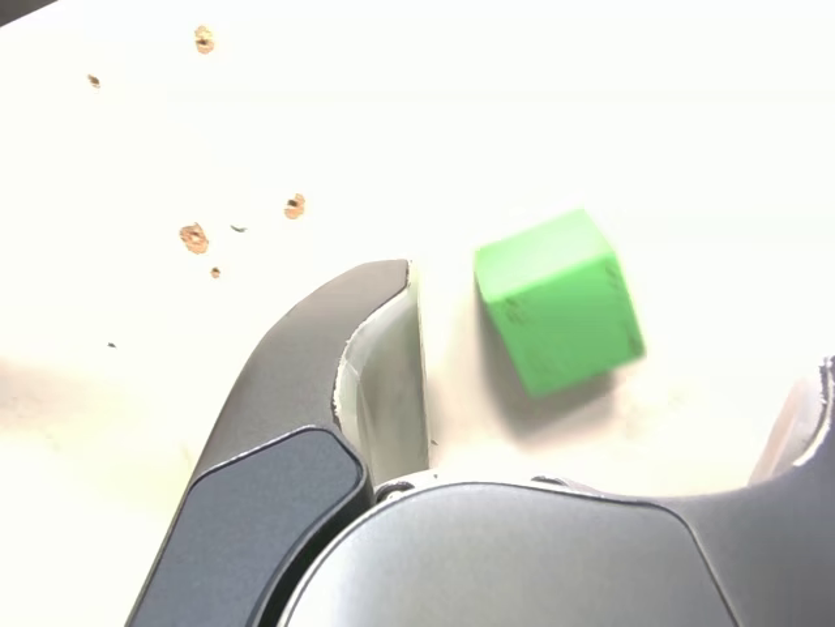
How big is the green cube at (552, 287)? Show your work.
True span ≈ 5.3 cm
Opposite edges: (529, 229), (589, 378)
Span in the image = √((589 − 529)² + (378 − 229)²) = 161 px
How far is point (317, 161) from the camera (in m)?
0.167
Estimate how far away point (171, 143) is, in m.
0.165
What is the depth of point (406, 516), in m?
0.058
